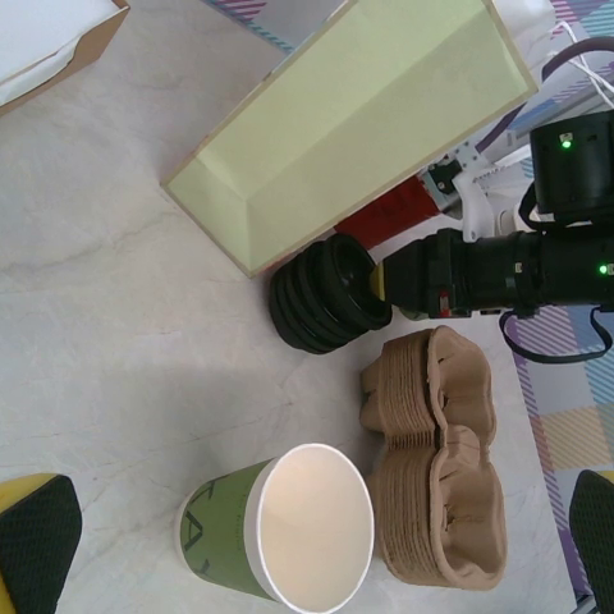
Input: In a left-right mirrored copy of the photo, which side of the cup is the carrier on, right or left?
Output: left
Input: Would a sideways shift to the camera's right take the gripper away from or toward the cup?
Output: away from
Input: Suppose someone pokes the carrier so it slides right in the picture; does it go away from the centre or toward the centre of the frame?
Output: away from the centre
